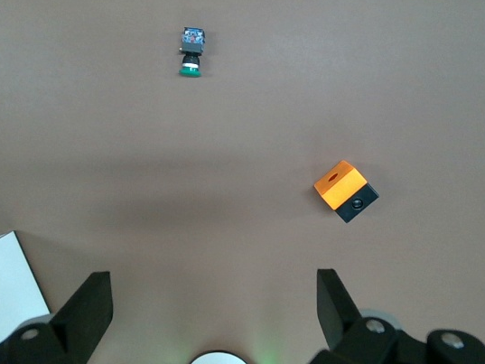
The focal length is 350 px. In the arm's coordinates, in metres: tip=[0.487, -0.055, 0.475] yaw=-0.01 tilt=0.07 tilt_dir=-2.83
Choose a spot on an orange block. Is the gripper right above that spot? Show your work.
Orange block: at (342, 181)
Where the gripper would land: (245, 145)
Gap right in the image: about 0.161 m
Gap up in the image: about -0.050 m
Image right, in the arm's axes = (cos(yaw), sin(yaw)) = (cos(-0.01), sin(-0.01)) = (1.000, -0.010)
Image up, in the arm's axes = (-sin(yaw), cos(yaw)) = (0.010, 1.000)
Move = gap right * image right + gap up * image up = 0.161 * (1.000, -0.010) + (-0.050) * (0.010, 1.000) = (0.161, -0.052) m
Goal = tip + move = (0.487, -0.055) + (0.161, -0.052) = (0.648, -0.107) m
Distance to move = sqrt(0.161^2 + (-0.052)^2) = 0.169 m
Lined up (within 0.02 m)? 0.169 >= 0.02, so no
